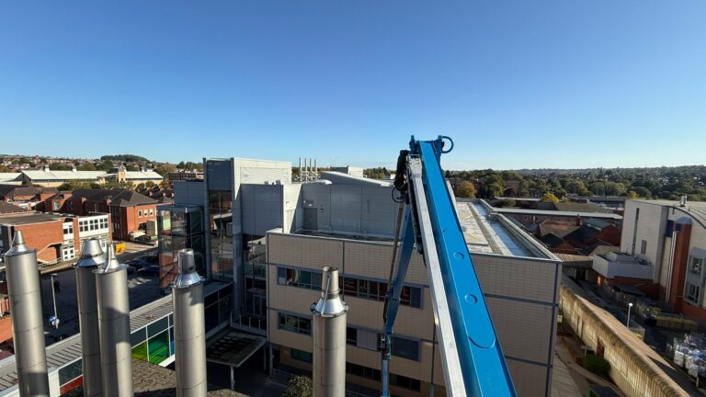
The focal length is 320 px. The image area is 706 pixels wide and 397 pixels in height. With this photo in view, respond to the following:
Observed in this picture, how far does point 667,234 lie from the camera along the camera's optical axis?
31.8m

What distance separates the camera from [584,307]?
24.4 m

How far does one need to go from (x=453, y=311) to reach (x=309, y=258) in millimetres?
14783

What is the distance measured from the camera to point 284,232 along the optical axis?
2022cm

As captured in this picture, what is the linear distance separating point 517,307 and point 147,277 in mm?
36109

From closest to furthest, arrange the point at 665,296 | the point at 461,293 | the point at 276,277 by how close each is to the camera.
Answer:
the point at 461,293
the point at 276,277
the point at 665,296

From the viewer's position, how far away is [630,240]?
37.0 m

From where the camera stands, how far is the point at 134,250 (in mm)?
46156

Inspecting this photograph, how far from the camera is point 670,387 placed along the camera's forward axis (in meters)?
14.4

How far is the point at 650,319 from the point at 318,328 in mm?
35685

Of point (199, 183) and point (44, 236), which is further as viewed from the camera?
point (44, 236)

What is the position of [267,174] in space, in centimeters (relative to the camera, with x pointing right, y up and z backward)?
(-664, 188, -2470)

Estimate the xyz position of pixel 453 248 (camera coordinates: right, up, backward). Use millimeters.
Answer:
(1724, -858, -5480)

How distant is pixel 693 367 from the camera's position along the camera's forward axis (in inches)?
782

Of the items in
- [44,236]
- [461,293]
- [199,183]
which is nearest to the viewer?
[461,293]

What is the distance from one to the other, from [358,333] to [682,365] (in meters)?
21.9

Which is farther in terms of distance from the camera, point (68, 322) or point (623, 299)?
point (623, 299)

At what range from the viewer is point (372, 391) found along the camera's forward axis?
18234mm

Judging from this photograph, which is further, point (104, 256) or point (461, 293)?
point (104, 256)

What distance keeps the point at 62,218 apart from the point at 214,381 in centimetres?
3617

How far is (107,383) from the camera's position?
6543 millimetres

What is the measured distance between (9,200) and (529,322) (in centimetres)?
8634

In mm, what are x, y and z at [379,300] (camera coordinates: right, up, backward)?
(1421, -5511, -17359)
